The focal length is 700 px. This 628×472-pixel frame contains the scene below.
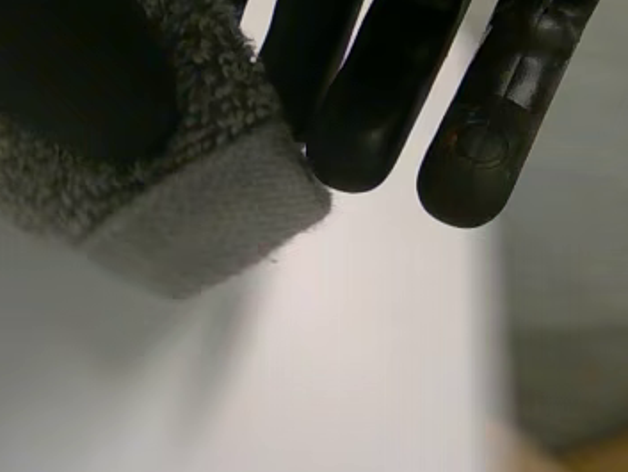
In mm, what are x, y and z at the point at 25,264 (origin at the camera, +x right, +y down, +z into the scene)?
(-67, 7, 158)

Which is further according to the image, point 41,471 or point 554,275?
point 554,275

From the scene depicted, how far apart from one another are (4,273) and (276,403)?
8.9cm

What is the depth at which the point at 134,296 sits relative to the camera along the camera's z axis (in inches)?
7.05

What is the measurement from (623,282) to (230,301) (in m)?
0.70

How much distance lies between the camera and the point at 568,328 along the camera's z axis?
863 mm

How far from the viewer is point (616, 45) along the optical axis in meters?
0.65

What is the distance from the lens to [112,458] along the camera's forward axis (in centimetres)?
15.5

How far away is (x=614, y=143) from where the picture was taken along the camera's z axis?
2.313ft

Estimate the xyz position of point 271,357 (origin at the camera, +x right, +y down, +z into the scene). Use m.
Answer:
(-0.013, 0.036, 0.211)

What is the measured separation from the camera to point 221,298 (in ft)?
0.67

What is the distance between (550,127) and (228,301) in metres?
0.58

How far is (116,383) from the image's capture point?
0.539 ft

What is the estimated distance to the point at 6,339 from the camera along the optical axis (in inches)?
5.78

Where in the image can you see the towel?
[207, 205]

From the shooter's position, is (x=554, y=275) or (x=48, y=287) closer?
(x=48, y=287)

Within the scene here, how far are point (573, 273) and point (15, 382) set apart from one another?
0.75 m
